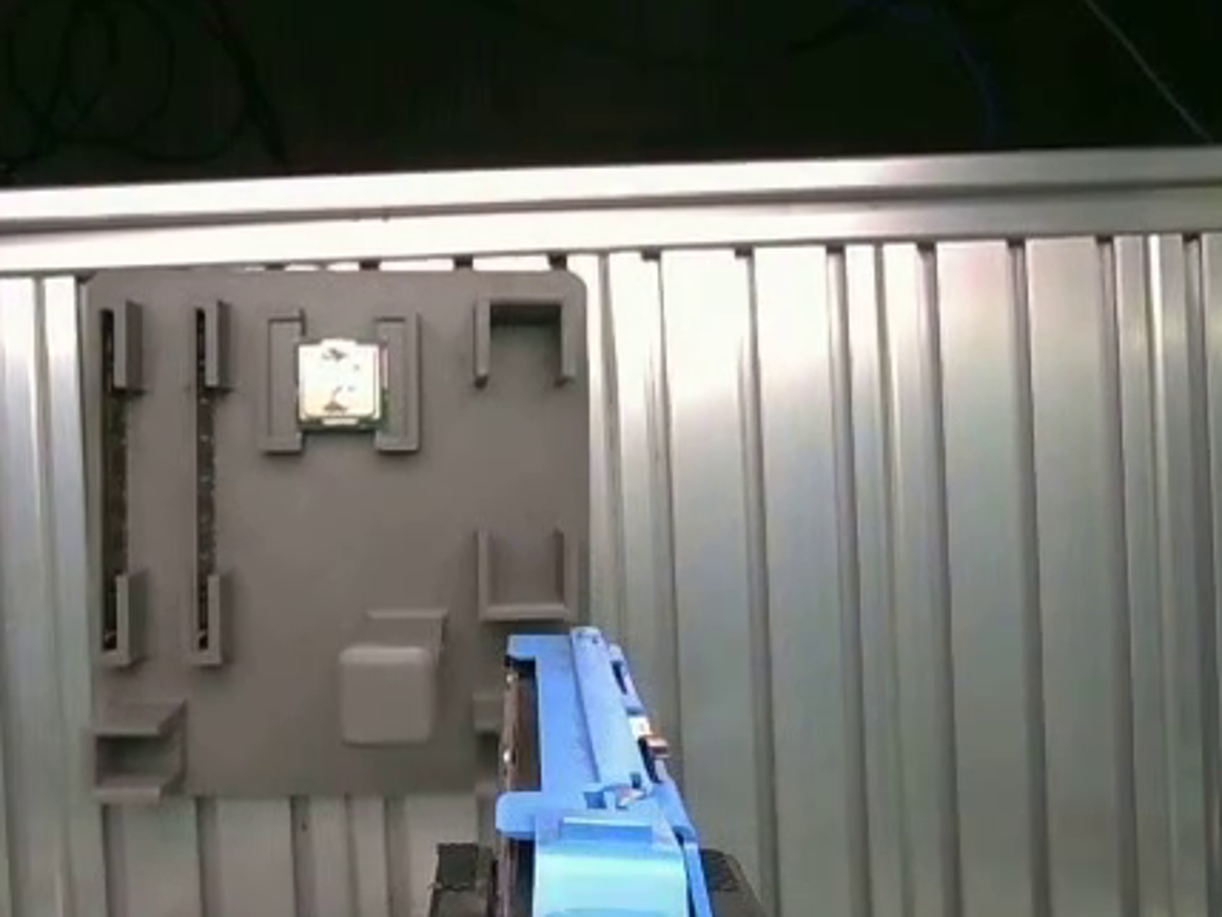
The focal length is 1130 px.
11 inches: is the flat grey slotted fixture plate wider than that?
No.
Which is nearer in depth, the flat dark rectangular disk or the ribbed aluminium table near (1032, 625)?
The flat dark rectangular disk.
